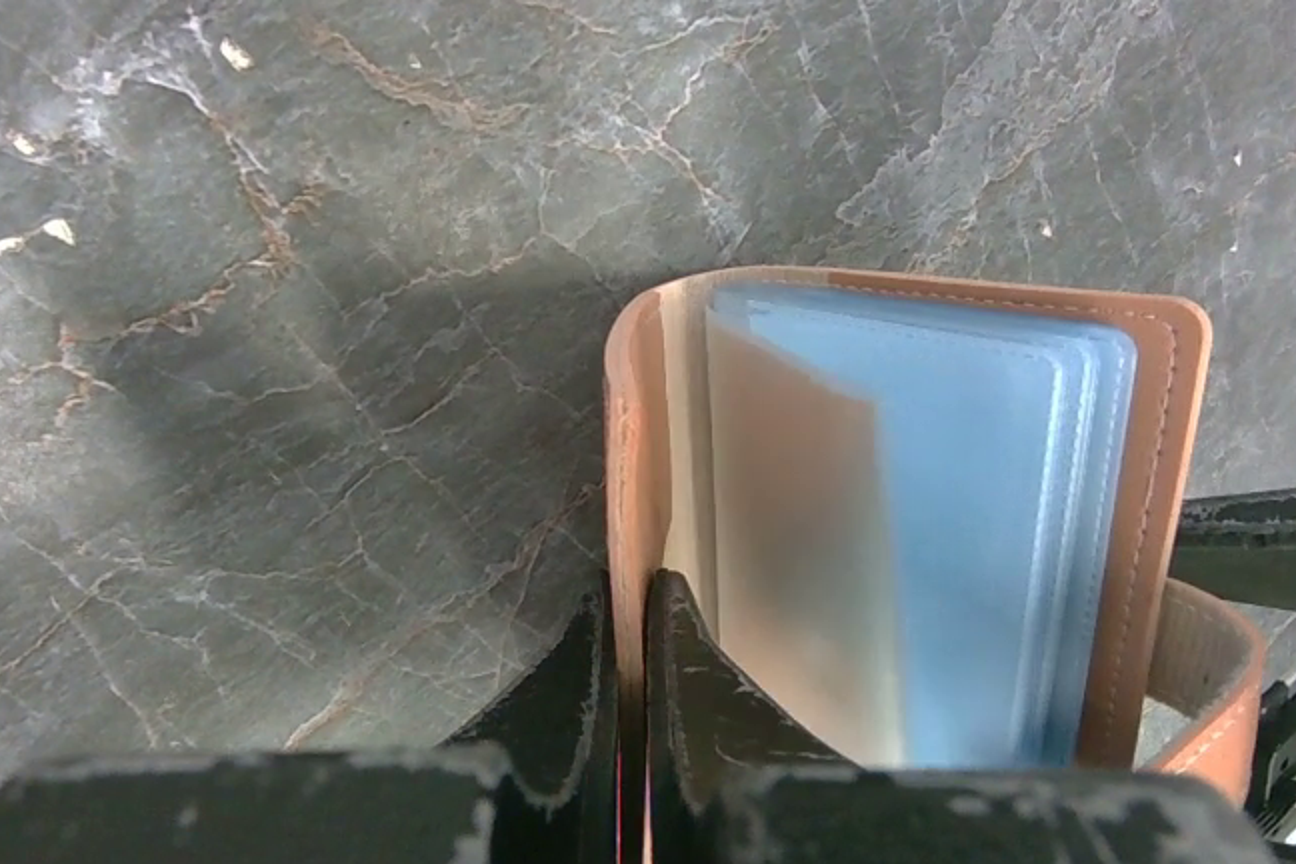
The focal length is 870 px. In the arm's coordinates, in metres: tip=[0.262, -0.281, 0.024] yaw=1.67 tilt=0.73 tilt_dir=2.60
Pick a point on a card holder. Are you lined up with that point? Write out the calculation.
Card holder: pixel (1197, 669)
Where the gripper would land if lowered vertically: (597, 558)
Gap right in the image ≈ 0.057 m
Gap up in the image ≈ 0.000 m
Image right, in the arm's axes = (cos(yaw), sin(yaw)) = (cos(1.67), sin(1.67)) = (-0.099, 0.995)
Image up, in the arm's axes = (-sin(yaw), cos(yaw)) = (-0.995, -0.099)
Move = gap right × image right + gap up × image up = 0.057 × (-0.099, 0.995) + 0.000 × (-0.995, -0.099) = (-0.006, 0.057) m
Target = tip + move = (0.262, -0.281) + (-0.006, 0.057) = (0.256, -0.224) m
Length of the move = √((-0.006)² + 0.057²) = 0.057 m
Lined up (within 0.02 m)? 0.057 ≥ 0.02, so no
